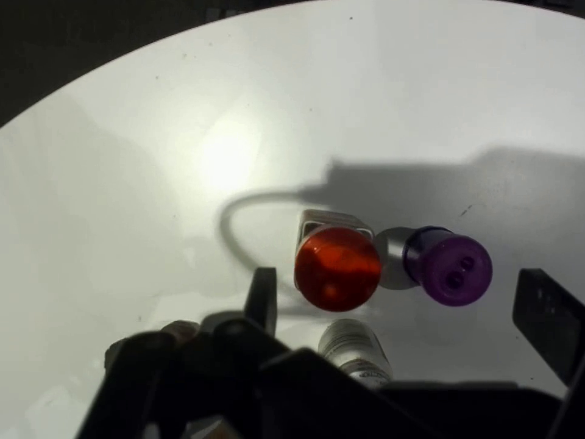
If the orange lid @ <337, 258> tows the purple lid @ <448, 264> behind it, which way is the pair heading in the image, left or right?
left

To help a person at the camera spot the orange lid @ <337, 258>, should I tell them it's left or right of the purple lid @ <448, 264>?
left

